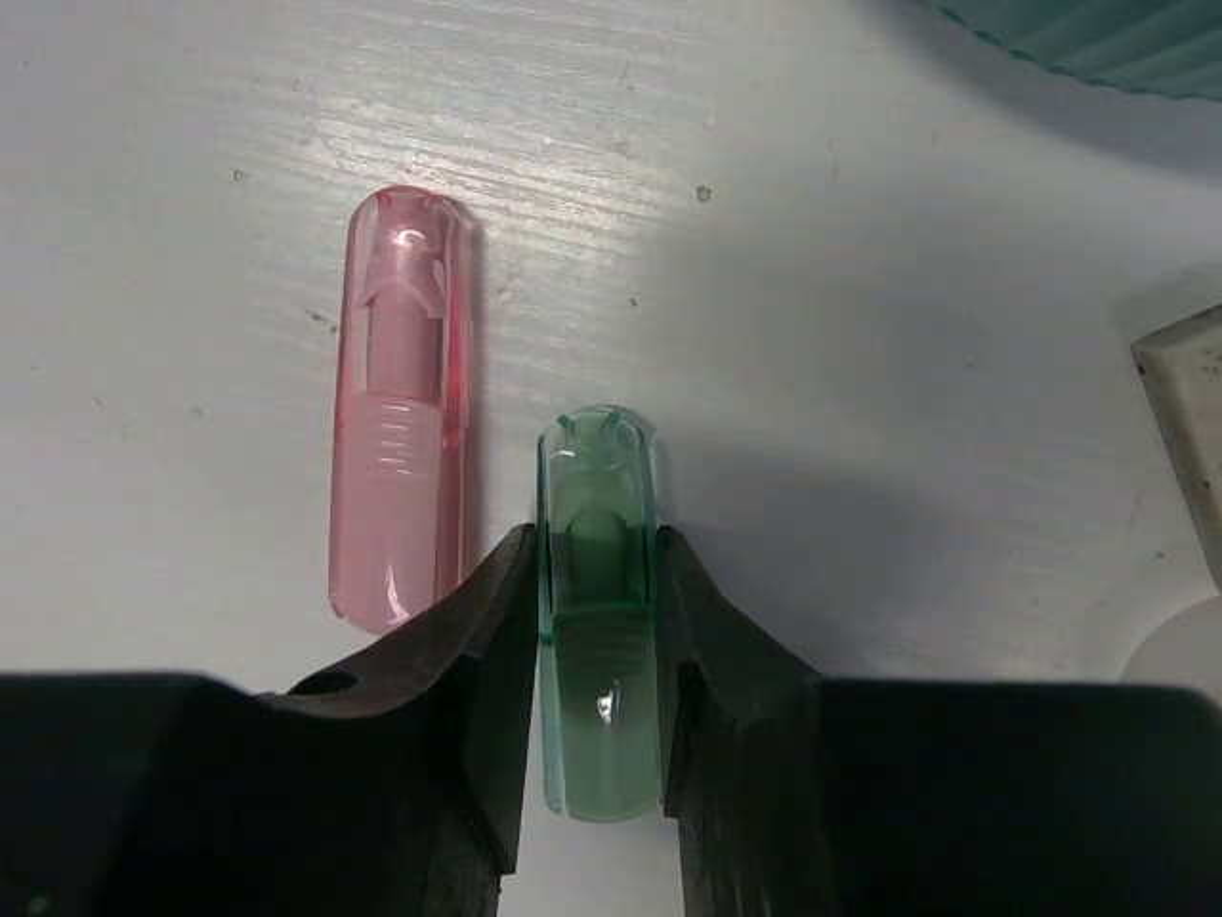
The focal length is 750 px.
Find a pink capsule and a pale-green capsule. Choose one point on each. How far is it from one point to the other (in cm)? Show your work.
Pink capsule: at (401, 478), depth: about 13.9 cm
Pale-green capsule: at (604, 478), depth: about 13.6 cm
Offset across the image: about 3.8 cm
Depth offset = 13.9 - 13.6 = 0.3 cm
Total distance = sqrt(offset across the image^2 + depth offset^2) = sqrt(3.8^2 + 0.3^2) = 3.8 cm
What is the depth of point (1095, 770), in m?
0.031
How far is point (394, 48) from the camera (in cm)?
13.2
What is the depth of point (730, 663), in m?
0.082
